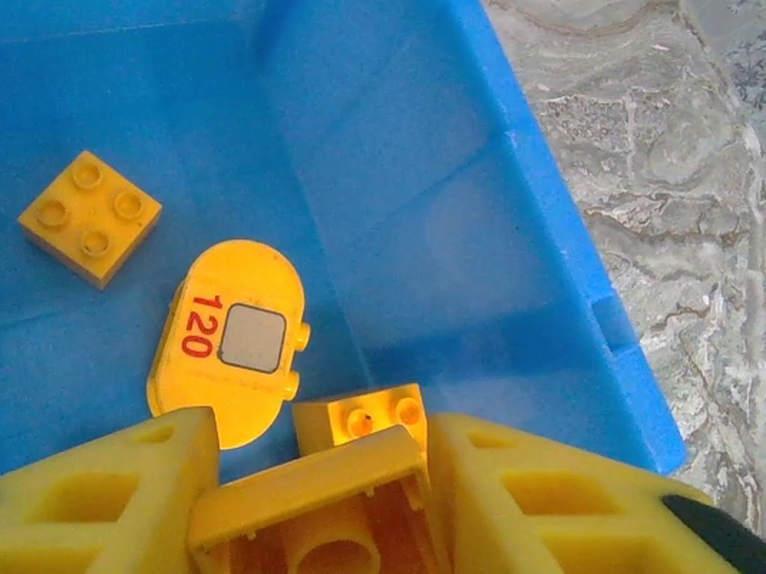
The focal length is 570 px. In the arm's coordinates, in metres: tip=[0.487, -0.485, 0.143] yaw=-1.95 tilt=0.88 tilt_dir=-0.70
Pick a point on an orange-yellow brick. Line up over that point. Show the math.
Orange-yellow brick: at (92, 215)
Going straight down, the gripper lands at: (321, 442)
Error right in the image ≈ -0.045 m
Error up in the image ≈ 0.067 m
Image right, in the arm's axes = (cos(yaw), sin(yaw)) = (cos(-1.95), sin(-1.95)) = (-0.370, -0.929)
Image up, in the arm's axes = (-sin(yaw), cos(yaw)) = (0.929, -0.370)
Move = error right · image right + error up · image up = -0.045 · (-0.370, -0.929) + 0.067 · (0.929, -0.370) = (0.079, 0.017) m
New position = tip + move = (0.487, -0.485) + (0.079, 0.017) = (0.566, -0.468) m
Distance to move = √(0.079² + 0.017²) = 0.081 m
Lined up before the move (within 0.02 m)? 0.081 ≥ 0.02, so no
